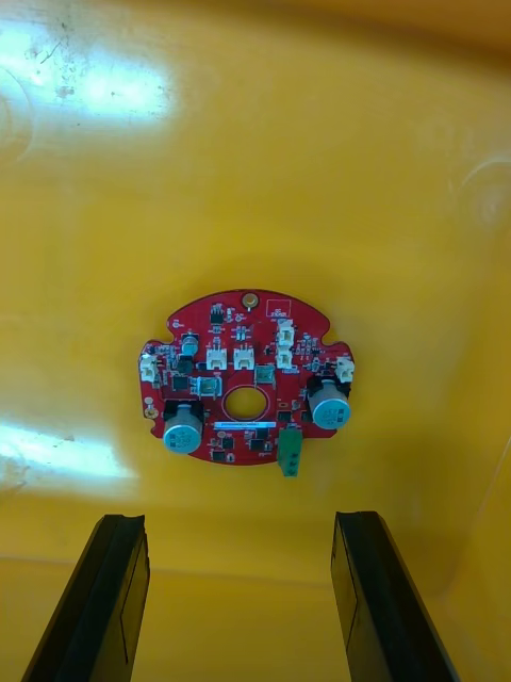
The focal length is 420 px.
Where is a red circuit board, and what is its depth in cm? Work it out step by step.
Location: (224, 321)
Edge pixels: (141, 377), (328, 377)
Span in the image = 328 - 141 = 187 px
True span ≈ 8.1 cm
Depth = focal length × true span / span in the image = 420 × 8.1 / 187 = 18.2 cm
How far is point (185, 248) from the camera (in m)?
0.17
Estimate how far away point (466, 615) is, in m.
0.22
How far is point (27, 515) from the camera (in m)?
0.21
